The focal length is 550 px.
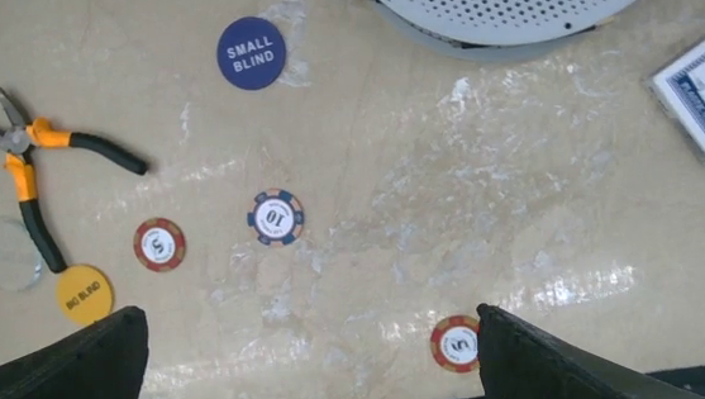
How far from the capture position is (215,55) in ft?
1.23

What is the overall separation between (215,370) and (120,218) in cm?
13.4

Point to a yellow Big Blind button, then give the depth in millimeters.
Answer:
(85, 293), 406 millimeters

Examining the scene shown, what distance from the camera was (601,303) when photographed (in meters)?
0.36

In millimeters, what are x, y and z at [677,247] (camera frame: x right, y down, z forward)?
(202, 30, 353)

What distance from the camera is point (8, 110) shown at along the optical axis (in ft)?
1.27

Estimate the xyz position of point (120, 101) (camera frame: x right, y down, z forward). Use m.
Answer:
(-0.167, -0.070, 0.387)

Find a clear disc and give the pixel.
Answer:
(10, 253)

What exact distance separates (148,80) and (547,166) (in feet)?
0.90

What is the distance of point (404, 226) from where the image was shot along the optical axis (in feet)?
1.22

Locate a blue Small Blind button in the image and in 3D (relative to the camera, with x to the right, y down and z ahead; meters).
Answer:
(251,52), at (-0.068, -0.098, 0.369)

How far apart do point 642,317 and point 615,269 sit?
0.04 m

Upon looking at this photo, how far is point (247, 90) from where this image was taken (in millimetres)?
375

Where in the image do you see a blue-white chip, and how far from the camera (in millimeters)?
(275,218), 381 millimeters

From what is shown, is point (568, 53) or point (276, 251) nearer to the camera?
point (568, 53)

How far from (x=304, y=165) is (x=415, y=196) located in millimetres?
78

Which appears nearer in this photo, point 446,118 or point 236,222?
point 446,118

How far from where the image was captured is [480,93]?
35.7 cm

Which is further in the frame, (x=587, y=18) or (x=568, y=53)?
(x=568, y=53)

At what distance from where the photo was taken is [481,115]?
0.36 m

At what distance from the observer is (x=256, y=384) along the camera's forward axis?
15.71 inches
